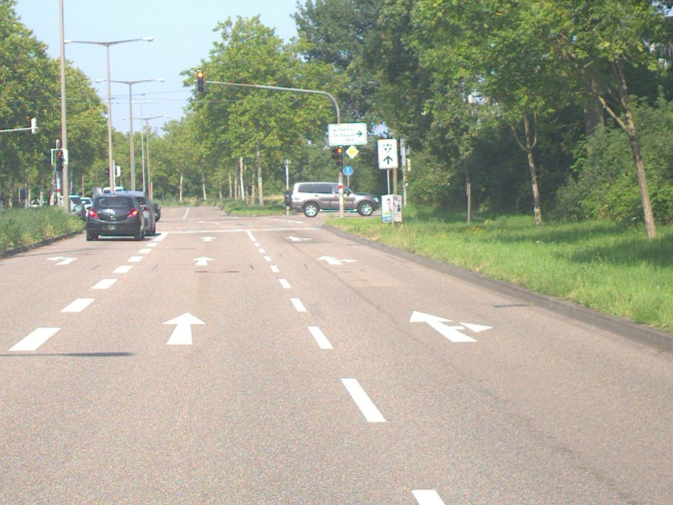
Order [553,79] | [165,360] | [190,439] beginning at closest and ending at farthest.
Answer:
1. [190,439]
2. [165,360]
3. [553,79]

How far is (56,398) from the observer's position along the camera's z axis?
14317mm

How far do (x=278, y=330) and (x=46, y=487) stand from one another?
11299mm

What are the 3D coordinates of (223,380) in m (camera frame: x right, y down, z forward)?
(-0.92, 1.02, 15.74)

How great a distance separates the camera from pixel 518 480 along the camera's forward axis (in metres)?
10.3

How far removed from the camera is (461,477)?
1043 cm

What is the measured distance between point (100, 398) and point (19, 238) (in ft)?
101

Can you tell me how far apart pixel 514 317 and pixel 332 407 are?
10051 millimetres

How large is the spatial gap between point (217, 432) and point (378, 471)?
1881mm

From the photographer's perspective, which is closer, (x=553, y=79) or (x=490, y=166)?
(x=553, y=79)

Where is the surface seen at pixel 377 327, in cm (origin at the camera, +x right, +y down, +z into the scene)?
(45, 83, 2168)

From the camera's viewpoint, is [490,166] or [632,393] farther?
[490,166]

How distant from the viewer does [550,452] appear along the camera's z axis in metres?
11.4

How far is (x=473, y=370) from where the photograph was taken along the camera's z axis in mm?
16431

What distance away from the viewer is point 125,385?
50.4 ft

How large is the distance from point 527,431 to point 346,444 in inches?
50.7

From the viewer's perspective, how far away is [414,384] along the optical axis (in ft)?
50.7

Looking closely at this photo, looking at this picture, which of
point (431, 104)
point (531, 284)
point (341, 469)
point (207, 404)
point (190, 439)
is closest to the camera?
point (341, 469)

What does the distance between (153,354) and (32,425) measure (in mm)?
5475

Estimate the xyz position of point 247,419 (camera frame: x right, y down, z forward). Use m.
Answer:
(-0.60, 1.11, 13.10)

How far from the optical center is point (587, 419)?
43.2 ft

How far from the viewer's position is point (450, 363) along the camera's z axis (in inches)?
672
